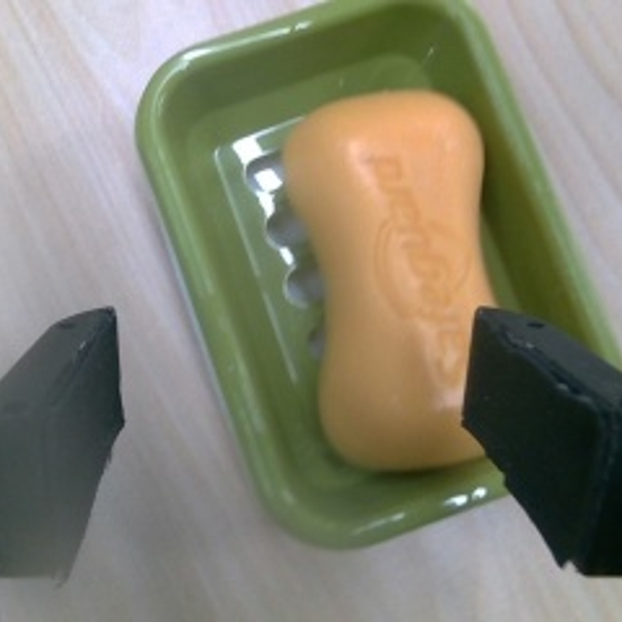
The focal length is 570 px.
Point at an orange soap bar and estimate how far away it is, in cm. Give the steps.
Position in the image: (384, 149)
Edges: (374, 94), (421, 467)
Apparent size = √((421 − 374)² + (467 − 94)²) = 376 px
Physical size ≈ 9.6 cm
Distance = focal length × physical size / apparent size = 570 × 9.6 / 376 = 14.6 cm
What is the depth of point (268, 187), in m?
0.169
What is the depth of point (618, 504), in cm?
6.8
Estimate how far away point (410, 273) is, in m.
0.138
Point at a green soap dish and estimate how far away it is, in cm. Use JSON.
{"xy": [231, 92], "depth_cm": 15.1}
